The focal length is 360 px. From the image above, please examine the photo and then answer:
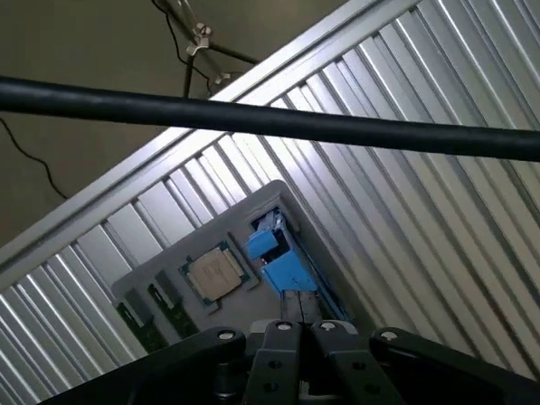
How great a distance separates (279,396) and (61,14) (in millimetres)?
1486

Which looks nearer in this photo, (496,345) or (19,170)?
(496,345)

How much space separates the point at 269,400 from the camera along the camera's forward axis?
2.82 inches

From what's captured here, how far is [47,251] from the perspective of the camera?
36.5 cm

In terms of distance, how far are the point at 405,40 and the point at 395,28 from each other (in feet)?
0.047

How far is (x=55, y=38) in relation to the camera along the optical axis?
3.949 feet

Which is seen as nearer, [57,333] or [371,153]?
[371,153]

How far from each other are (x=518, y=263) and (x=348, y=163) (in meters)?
0.196

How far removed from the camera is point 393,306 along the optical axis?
35.5 centimetres

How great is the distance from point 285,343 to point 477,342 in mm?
343

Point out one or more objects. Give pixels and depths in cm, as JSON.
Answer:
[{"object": "disk", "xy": [280, 263], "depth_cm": 18.9}, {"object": "small square chip", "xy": [215, 275], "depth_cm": 33.6}]

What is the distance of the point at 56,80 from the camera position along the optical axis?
121.1 centimetres

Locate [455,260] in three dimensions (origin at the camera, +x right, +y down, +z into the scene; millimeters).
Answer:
(183, 58, 348)

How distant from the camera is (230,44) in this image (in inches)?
46.52

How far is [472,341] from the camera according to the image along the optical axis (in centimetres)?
35.5

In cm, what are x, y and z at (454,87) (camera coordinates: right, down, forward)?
(17.4, -10.9, 33.4)

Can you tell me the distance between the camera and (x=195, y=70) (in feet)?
3.430

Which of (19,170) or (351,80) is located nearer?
(351,80)
